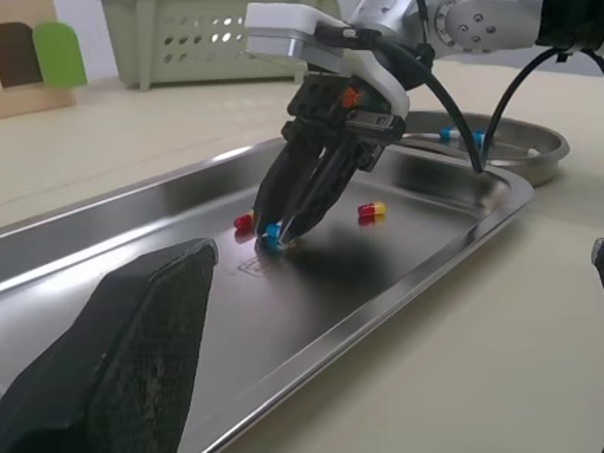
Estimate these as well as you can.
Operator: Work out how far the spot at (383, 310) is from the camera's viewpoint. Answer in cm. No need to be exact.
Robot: about 21 centimetres
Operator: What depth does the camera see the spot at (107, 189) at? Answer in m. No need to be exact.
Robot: about 0.41 metres
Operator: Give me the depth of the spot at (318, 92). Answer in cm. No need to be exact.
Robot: about 31 centimetres
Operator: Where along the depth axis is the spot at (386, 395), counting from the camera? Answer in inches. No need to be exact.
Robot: about 8 inches
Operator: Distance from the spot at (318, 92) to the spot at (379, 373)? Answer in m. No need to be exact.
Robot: about 0.17 metres
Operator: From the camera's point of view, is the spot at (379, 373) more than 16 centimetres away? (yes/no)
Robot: yes
